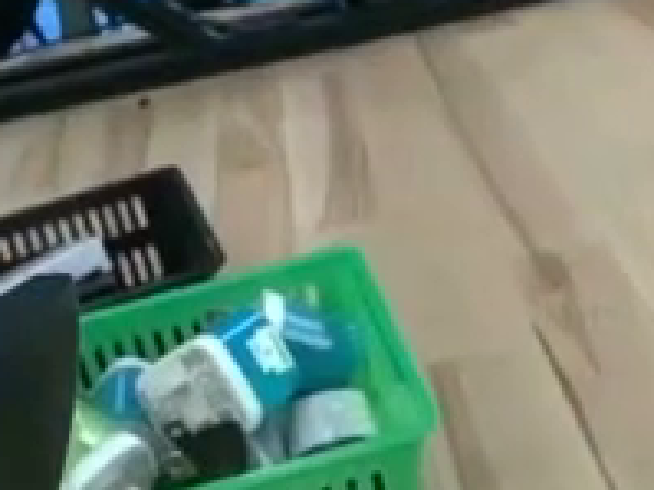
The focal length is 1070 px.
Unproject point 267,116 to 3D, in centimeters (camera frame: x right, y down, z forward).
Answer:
(-3.8, -8.2, 67.5)

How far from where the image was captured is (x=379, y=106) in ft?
2.15

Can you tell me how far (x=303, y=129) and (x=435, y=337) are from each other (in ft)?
0.82

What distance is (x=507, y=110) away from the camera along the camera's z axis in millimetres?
608

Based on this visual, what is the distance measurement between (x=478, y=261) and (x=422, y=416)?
0.18 meters

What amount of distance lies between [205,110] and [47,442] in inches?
24.66

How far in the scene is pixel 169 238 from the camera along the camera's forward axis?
0.49 meters

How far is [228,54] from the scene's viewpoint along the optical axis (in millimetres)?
771

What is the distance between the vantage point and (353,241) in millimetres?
507

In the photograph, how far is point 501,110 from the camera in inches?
24.02

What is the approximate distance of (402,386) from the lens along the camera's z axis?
324 millimetres

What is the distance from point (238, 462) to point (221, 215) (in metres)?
0.27

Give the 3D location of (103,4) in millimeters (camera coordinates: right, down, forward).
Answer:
(-159, -170, 744)

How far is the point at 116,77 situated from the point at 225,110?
11.5cm

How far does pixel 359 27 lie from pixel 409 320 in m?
0.38

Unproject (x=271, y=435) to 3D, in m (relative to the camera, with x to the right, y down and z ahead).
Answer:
(-0.017, 0.057, 0.333)

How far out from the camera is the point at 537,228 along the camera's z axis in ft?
1.58

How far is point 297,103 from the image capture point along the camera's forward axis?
2.261ft
